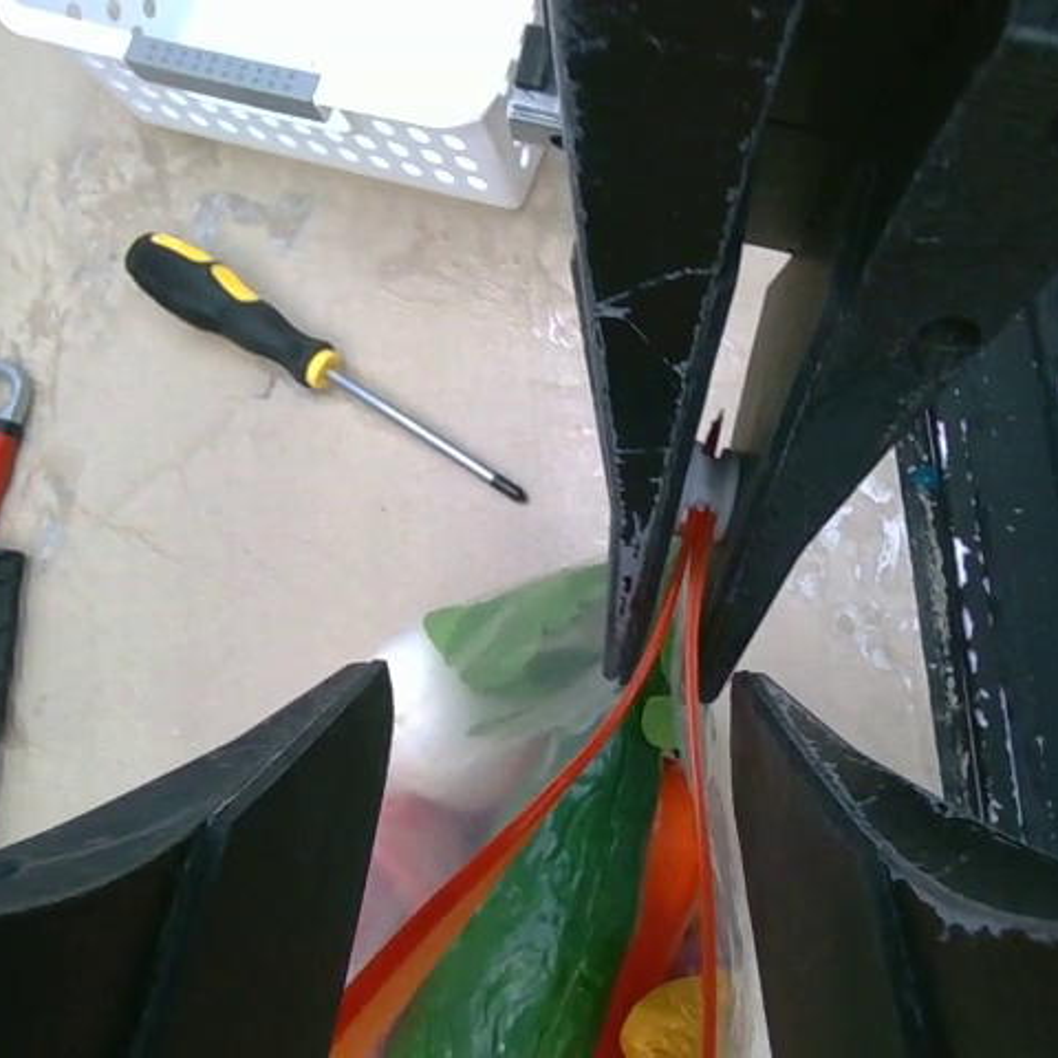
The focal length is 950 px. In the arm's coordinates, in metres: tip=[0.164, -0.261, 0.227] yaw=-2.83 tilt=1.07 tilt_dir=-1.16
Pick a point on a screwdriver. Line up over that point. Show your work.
Screwdriver: pixel (186, 281)
Where the gripper would land: (684, 722)
Gap right in the picture ≈ -0.199 m
Gap up in the picture ≈ 0.177 m
Picture right, in the arm's axes = (cos(yaw), sin(yaw)) = (cos(-2.83), sin(-2.83)) = (-0.952, -0.307)
Picture up, in the arm's axes = (-sin(yaw), cos(yaw)) = (0.307, -0.952)
Move = gap right × picture right + gap up × picture up = -0.199 × (-0.952, -0.307) + 0.177 × (0.307, -0.952) = (0.244, -0.107) m
Target = tip + move = (0.164, -0.261) + (0.244, -0.107) = (0.408, -0.368) m
Distance to move = √(0.244² + (-0.107)²) = 0.266 m
Lined up to begin with (within 0.02 m)? 0.266 ≥ 0.02, so no
